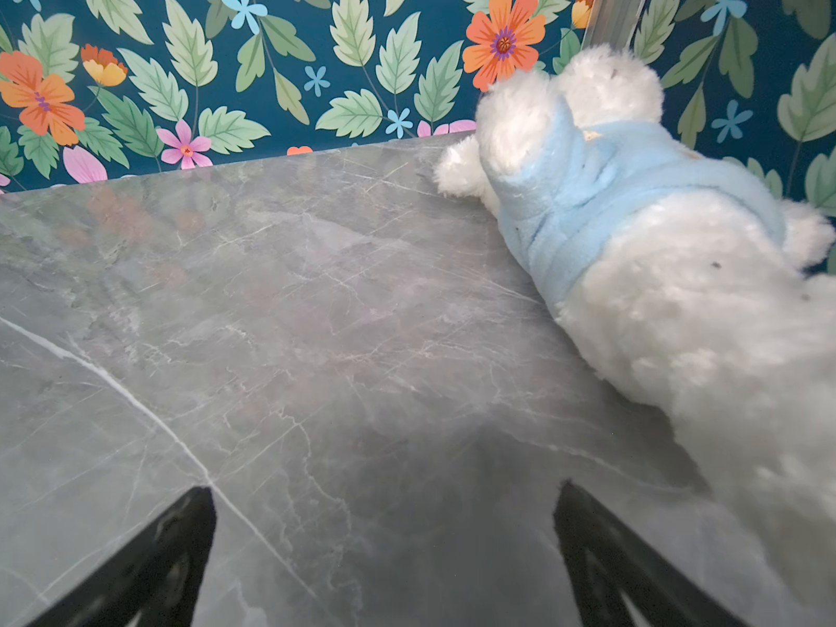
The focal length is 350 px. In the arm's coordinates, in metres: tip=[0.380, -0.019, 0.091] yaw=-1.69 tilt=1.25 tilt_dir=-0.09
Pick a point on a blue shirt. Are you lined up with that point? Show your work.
Blue shirt: pixel (570, 223)
Spot straight below the gripper: (387, 572)
Error right in the picture ≈ 0.092 m
Error up in the picture ≈ 0.112 m
Picture right, in the arm's axes = (cos(yaw), sin(yaw)) = (cos(-1.69), sin(-1.69)) = (-0.119, -0.993)
Picture up, in the arm's axes = (-sin(yaw), cos(yaw)) = (0.993, -0.119)
Move = error right * picture right + error up * picture up = 0.092 * (-0.119, -0.993) + 0.112 * (0.993, -0.119) = (0.100, -0.105) m
Goal = tip + move = (0.380, -0.019) + (0.100, -0.105) = (0.480, -0.124) m
Distance to move = sqrt(0.100^2 + (-0.105)^2) = 0.145 m
Lined up (within 0.02 m)? 0.145 >= 0.02, so no
